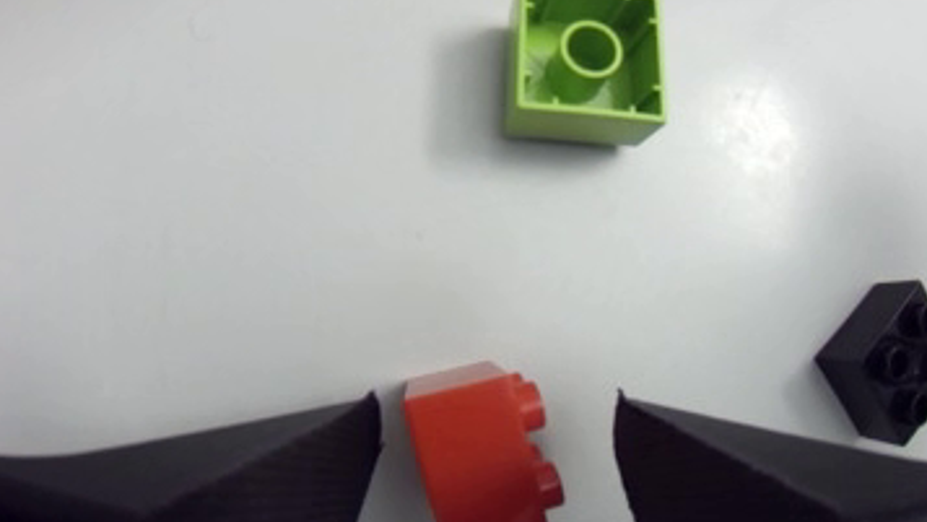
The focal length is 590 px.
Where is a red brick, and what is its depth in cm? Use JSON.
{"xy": [479, 468], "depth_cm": 9.6}
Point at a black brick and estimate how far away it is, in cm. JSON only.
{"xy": [889, 364], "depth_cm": 11.9}
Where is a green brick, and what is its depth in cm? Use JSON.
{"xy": [588, 61], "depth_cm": 12.5}
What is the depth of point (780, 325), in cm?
13.8
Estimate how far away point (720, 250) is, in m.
0.14
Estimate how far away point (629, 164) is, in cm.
13.7
